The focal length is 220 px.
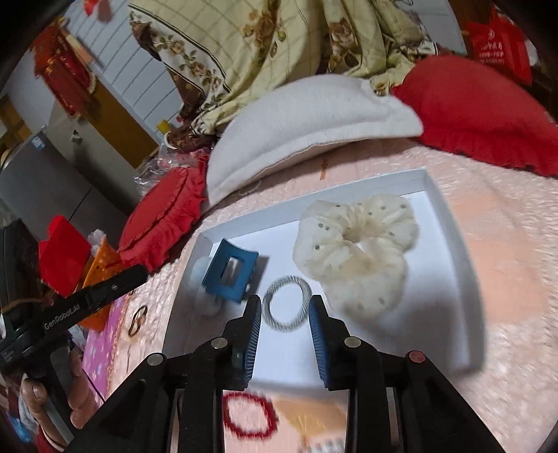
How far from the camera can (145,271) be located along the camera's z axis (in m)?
0.167

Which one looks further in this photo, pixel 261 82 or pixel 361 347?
pixel 261 82

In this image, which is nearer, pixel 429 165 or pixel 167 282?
pixel 429 165

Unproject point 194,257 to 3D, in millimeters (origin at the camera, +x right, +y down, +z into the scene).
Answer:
(-136, 15, 320)

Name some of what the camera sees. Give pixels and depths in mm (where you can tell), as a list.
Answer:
- shallow white tray (449,258): 156 mm
- pink bedspread (505,278)
- silver coil bracelet (287,304)
- red bead bracelet (247,415)
- cream scrunchie (355,253): 180 mm

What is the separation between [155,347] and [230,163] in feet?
1.113

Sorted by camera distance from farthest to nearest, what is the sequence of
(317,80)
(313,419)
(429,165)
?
(317,80)
(429,165)
(313,419)

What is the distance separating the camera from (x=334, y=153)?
1.092ft

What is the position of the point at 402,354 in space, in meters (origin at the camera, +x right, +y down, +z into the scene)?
(0.099, 0.086, 0.138)

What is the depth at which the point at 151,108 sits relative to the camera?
860 millimetres

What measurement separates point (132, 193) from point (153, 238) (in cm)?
146.5

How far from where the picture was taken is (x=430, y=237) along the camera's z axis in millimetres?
178

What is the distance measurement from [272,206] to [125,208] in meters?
1.776

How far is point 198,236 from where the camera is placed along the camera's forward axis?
33.2cm

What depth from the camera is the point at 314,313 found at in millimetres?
104

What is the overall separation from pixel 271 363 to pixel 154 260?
332 mm

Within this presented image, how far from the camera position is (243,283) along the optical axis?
0.774 ft

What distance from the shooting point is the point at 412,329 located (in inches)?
5.70
